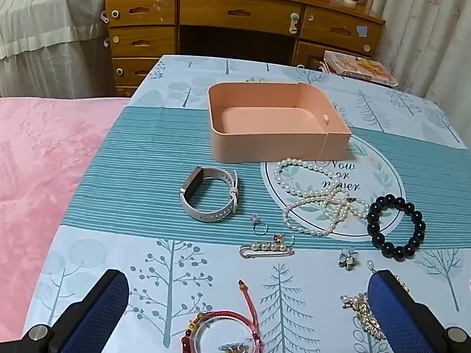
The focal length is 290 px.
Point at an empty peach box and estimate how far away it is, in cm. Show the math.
Location: (274, 122)
Endpoints: (209, 123), (343, 120)
Apparent size = √((343 - 209)² + (123 - 120)²) = 134 px
Physical size ≈ 18.7 cm
Distance from the camera = focal length · physical size / apparent size = 290 · 18.7 / 134 = 40.5 cm
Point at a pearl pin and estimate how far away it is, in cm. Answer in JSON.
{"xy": [265, 249], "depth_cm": 27.5}
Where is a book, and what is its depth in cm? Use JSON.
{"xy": [360, 66], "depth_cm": 87.1}
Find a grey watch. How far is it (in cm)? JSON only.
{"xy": [208, 194], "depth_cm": 31.7}
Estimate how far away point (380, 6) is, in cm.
96.2
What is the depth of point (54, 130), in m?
0.546
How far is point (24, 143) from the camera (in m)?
0.516
